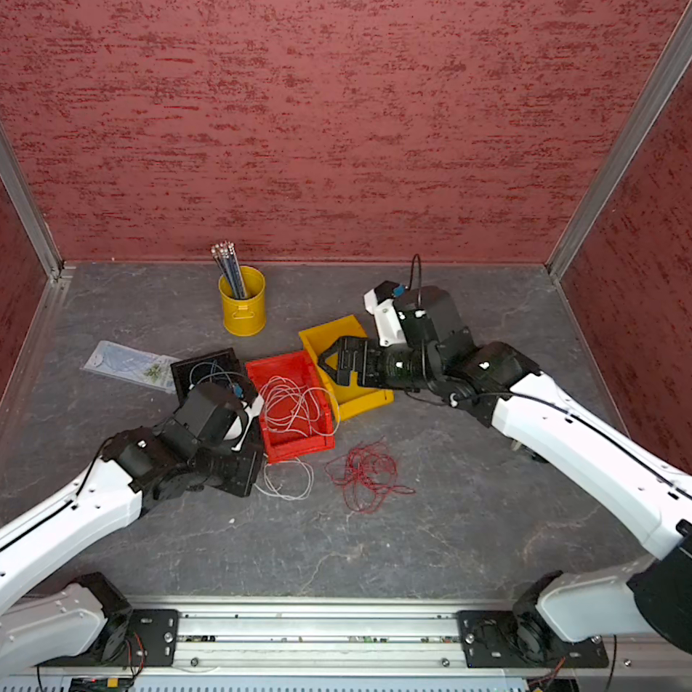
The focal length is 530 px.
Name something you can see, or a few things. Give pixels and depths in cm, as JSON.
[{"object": "red cable tangle", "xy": [364, 475], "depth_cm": 92.0}, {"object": "yellow metal cup", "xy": [240, 318], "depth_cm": 106.1}, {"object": "bundle of metal rods", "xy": [224, 252], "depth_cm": 100.8}]
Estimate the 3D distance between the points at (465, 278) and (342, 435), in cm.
50.7
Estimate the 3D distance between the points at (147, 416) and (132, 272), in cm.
38.4
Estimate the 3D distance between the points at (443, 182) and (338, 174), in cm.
22.2
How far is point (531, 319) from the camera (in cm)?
114.4
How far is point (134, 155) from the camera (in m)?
1.040
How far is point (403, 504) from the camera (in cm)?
88.8
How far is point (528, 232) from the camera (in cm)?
120.4
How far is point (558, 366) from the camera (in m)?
1.073
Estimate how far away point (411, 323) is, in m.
0.613
